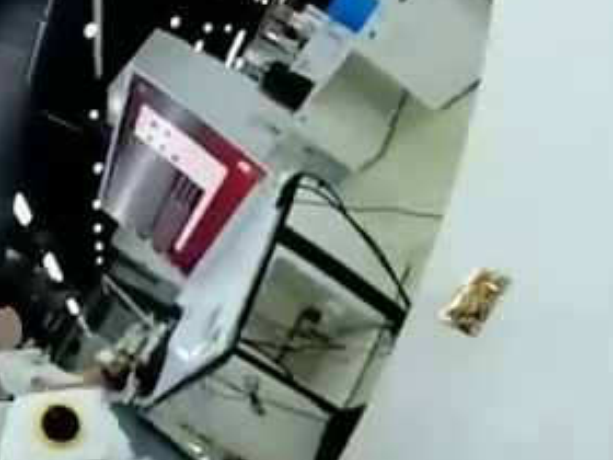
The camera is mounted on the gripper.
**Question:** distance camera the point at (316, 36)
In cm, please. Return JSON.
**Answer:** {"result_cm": 338.1}

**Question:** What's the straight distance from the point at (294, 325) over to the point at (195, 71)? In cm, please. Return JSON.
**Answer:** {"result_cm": 336.4}

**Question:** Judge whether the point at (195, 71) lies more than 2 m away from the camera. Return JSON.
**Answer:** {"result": true}

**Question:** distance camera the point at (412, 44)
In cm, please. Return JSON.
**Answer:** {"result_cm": 276.0}

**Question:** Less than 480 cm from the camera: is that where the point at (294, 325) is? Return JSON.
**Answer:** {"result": true}

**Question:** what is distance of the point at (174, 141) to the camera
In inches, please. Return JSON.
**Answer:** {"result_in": 24.4}

